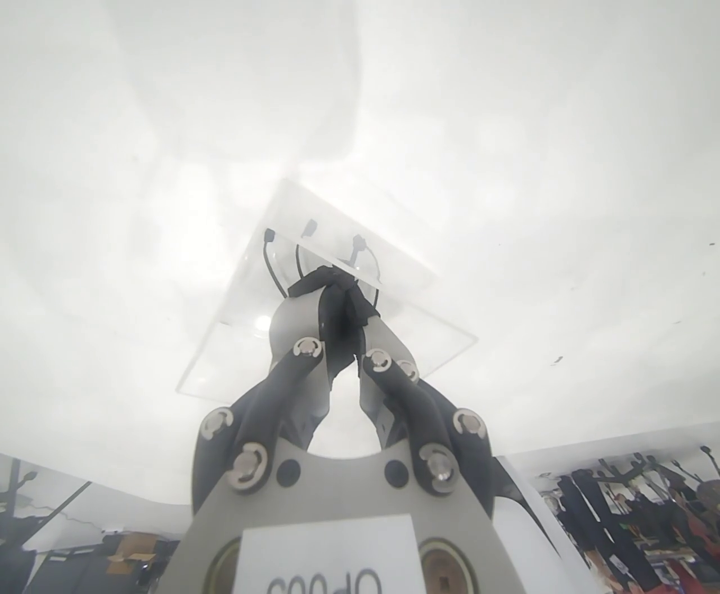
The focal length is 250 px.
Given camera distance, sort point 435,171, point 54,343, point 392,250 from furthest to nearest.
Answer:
point 54,343
point 392,250
point 435,171

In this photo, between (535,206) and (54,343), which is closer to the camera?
(535,206)

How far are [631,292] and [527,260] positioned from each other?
0.084m

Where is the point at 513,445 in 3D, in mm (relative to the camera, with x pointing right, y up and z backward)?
(207, -186, -310)

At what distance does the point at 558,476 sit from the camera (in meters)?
2.700

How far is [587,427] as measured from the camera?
11.41 inches

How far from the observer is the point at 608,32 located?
0.081m

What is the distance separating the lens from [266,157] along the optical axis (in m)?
0.097

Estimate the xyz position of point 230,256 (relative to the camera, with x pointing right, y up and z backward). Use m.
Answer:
(-0.056, 0.019, -0.121)

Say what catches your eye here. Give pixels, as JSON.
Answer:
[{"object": "clear plate", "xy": [236, 336]}]

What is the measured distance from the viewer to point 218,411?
0.076 m

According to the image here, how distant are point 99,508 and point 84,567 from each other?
3.940 feet

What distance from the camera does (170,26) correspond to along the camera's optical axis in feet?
0.242

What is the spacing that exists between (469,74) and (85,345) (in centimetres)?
23.3

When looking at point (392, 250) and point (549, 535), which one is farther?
point (549, 535)

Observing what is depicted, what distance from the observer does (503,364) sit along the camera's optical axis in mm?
195

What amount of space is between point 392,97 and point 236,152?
0.060 metres

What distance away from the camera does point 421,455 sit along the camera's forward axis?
62 mm
